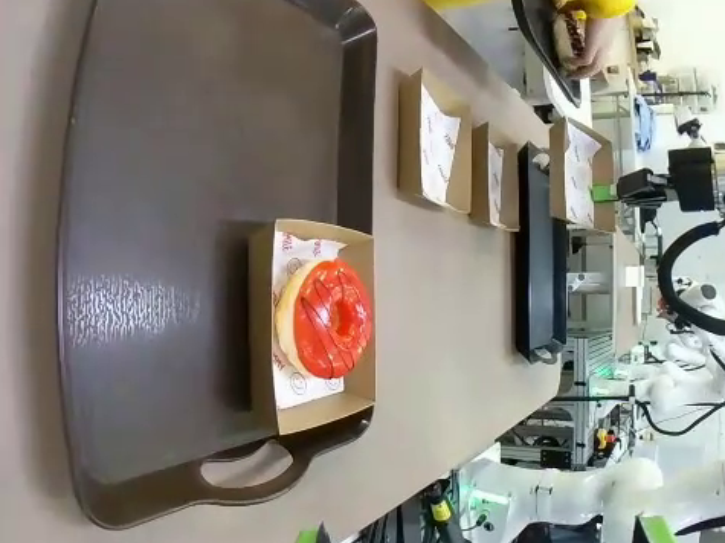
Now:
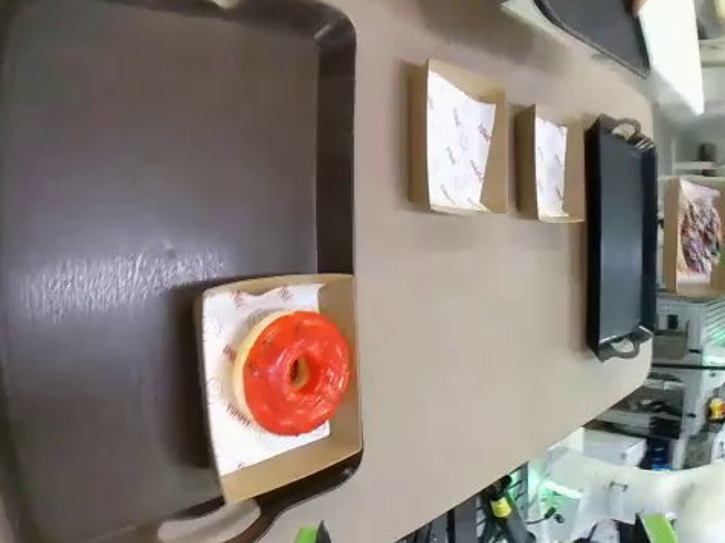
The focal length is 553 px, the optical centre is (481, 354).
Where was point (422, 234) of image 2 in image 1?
[405, 222]
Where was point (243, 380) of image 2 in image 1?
[293, 316]
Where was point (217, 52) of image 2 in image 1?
[275, 23]
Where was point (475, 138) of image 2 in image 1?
[442, 145]
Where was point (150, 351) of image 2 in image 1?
[206, 279]
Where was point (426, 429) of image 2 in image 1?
[408, 403]
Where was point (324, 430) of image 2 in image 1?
[341, 384]
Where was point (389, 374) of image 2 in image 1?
[383, 344]
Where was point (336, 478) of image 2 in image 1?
[354, 430]
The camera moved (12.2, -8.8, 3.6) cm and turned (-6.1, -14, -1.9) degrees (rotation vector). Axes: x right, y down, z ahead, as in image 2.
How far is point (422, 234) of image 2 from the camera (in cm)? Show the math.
Match in image 1: (405, 222)
Lens distortion: small
Corrected for the turn = (405, 222) rotated by (6.1, 14, 1.9) degrees = (546, 158)
Disparity in x = 546 - 422 = 124 px
Pixels from centre = 546 - 481 = 65 px
Depth = (focal length * move right - pixels from centre * move ahead) / disparity = (553 * 12.2 - 65 * 3.6) / 124 = (6746.6 - 234) / 124 = 6512.6 / 124 = 52.5 cm
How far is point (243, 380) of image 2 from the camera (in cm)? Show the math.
Match in image 1: (293, 316)
Lens distortion: too large to triangulate
Depth ~ 34.4 cm
